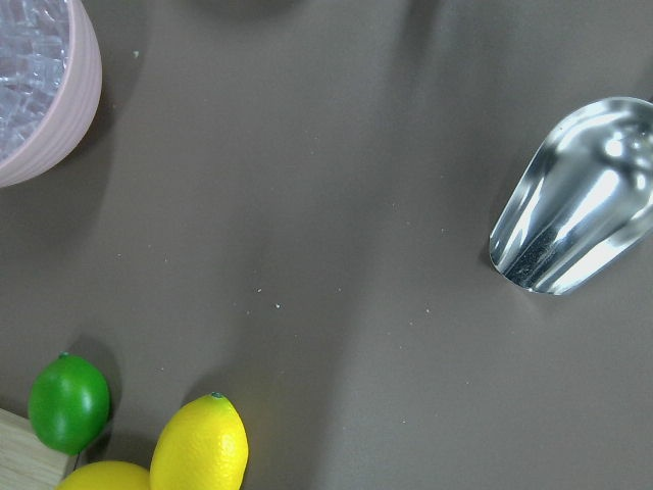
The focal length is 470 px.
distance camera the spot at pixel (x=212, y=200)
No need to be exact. It's roughly 39 cm from the lens.
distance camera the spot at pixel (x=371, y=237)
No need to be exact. It's roughly 38 cm from the lens.
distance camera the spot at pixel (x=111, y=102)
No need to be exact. It's roughly 41 cm from the lens.
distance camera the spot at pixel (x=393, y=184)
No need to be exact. It's roughly 38 cm from the lens.
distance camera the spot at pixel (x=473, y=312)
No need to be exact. It's roughly 36 cm from the lens.
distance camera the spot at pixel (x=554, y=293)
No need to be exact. It's roughly 35 cm from the lens.
